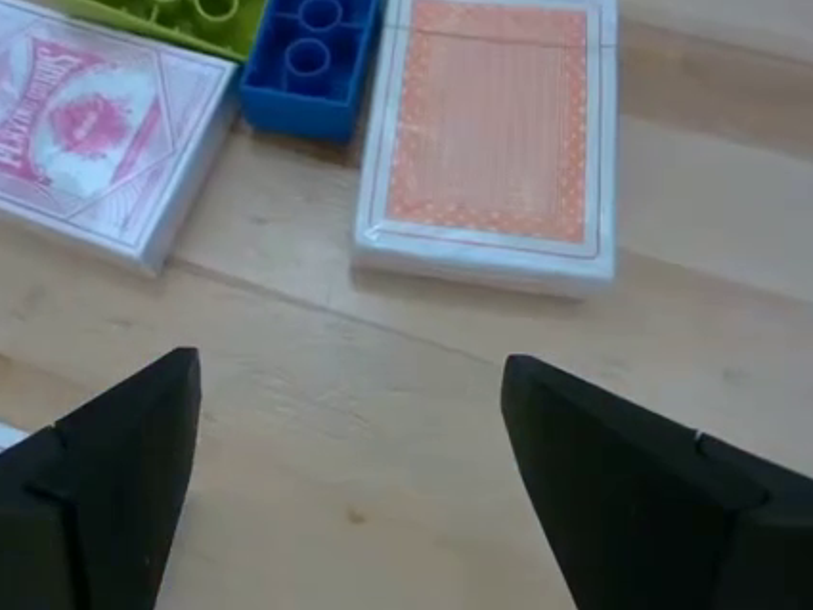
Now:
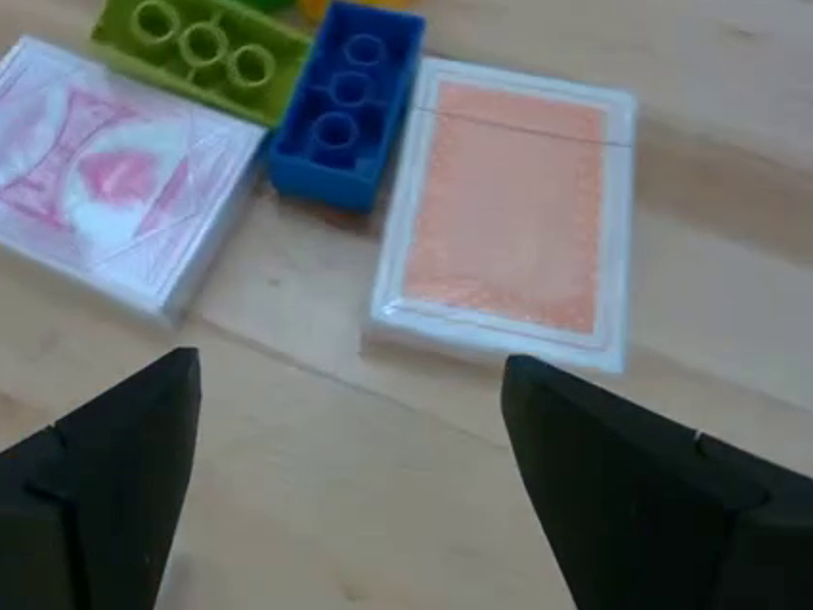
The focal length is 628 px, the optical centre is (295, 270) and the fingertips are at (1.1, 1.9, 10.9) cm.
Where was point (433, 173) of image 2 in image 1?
[410, 93]
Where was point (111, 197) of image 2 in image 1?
[84, 147]
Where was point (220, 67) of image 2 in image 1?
[184, 3]
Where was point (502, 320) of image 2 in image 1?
[490, 235]
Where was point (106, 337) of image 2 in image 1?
[89, 288]
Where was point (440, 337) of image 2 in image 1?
[430, 260]
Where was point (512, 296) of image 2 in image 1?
[500, 210]
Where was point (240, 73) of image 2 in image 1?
[203, 8]
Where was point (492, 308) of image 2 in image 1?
[479, 225]
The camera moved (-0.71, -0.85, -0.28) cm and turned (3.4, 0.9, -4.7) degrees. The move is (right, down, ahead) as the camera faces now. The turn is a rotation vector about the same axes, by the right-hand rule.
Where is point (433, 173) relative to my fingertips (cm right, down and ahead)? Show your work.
Same point in image 1: (410, 93)
Lens distortion: small
Without the rotation = (410, 93) rotated by (-3.4, -0.9, 4.7) degrees = (411, 142)
Disparity in y = 142 − 173 = -31 px
Pixels from centre = 142 − 270 = -128 px
Depth = (focal length × move down − pixels from centre × move ahead) / disparity = (628 × (-0.85) − (-128) × (-0.28)) / (-31) = (-533.8 − 35.84) / (-31) = -569.64 / (-31) = 18.4 cm
Right of the camera = (x − centre x) × depth / focal length = (433 − 295) × 18.4 / 628 = 4.0 cm
Down from the camera = (y − centre y) × depth / focal length = (173 − 270) × 18.4 / 628 = -2.8 cm
Offset = (right, down, depth) − fingertips = (4.0, -2.8, 18.4) − (1.1, 1.9, 10.9) = (2.9, -4.7, 7.5) cm
Would closing now pinch that exact spot? no
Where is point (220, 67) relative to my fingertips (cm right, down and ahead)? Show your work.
Same point in image 1: (184, 3)
Lens distortion: small
Without the rotation = (184, 3) rotated by (-3.4, -0.9, 4.7) degrees = (197, 37)
Disparity in y = 37 − 67 = -30 px
Pixels from centre = 37 − 270 = -233 px
Depth = (focal length × move down − pixels from centre × move ahead) / disparity = (628 × (-0.85) − (-233) × (-0.28)) / (-30) = (-533.8 − 65.24) / (-30) = -599.04 / (-30) = 20.0 cm
Right of the camera = (x − centre x) × depth / focal length = (220 − 295) × 20.0 / 628 = -2.4 cm
Down from the camera = (y − centre y) × depth / focal length = (67 − 270) × 20.0 / 628 = -6.5 cm
Offset = (right, down, depth) − fingertips = (-2.4, -6.5, 20.0) − (1.1, 1.9, 10.9) = (-3.5, -8.4, 9.1) cm
Would closing now pinch that exact spot? no
